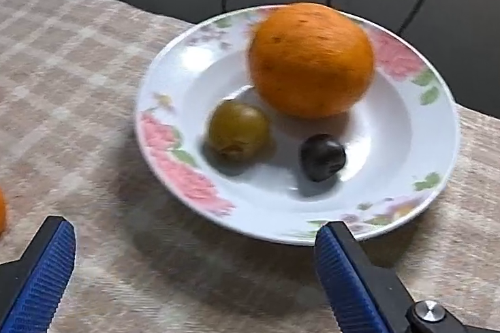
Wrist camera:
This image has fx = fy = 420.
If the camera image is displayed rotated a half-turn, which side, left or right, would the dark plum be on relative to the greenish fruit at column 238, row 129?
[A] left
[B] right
[A]
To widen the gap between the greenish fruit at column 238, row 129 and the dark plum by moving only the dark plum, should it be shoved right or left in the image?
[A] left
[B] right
[B]
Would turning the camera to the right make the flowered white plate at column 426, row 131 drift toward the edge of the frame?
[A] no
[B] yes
[A]
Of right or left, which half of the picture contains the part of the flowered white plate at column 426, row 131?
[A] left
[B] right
[B]
